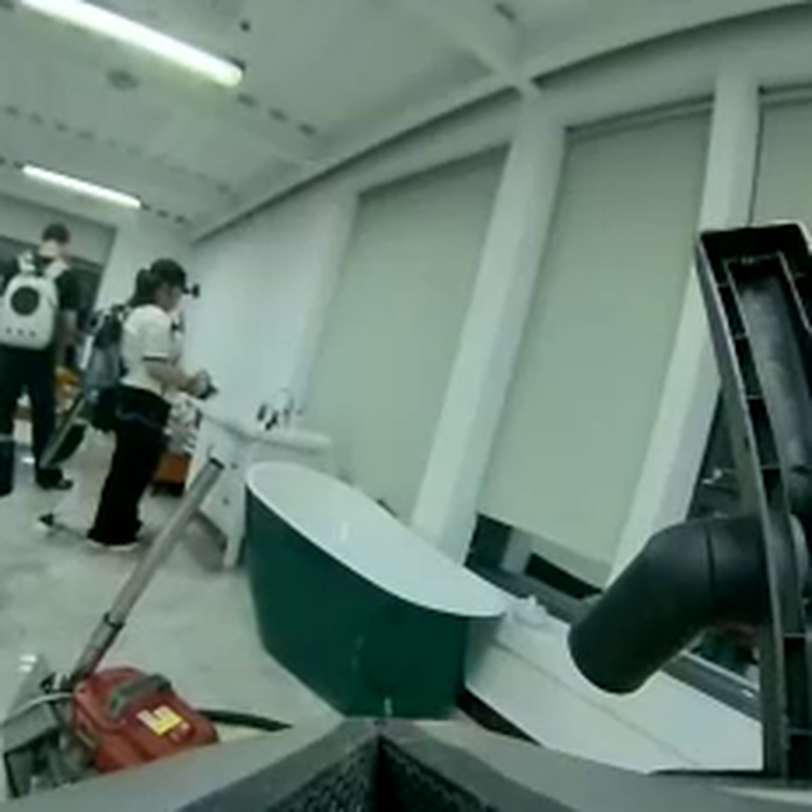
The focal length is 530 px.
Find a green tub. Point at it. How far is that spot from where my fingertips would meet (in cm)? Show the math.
Where the fingertips would meet: pixel (408, 700), depth ≈ 11.0 cm
Green tub: pixel (358, 603), depth ≈ 165.6 cm
Ahead = object depth − fingertip depth = 165.6 − 11.0 = 154.6 cm
Right of the fingertips ≈ -5.1 cm
Down from the fingertips ≈ 41.5 cm
Distance = √(ahead² + right² + down²) = √(154.6² + (-5.1)² + 41.5²) = 160.2 cm
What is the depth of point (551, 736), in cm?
161.8
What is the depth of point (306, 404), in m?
3.603
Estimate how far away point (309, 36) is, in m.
2.396
